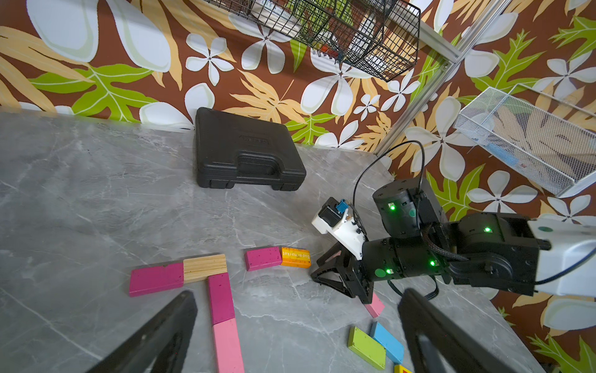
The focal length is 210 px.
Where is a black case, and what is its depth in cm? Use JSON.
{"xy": [245, 151], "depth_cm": 43.9}
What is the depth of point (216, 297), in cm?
29.4
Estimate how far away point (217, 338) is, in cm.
26.6
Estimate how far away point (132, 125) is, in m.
0.444
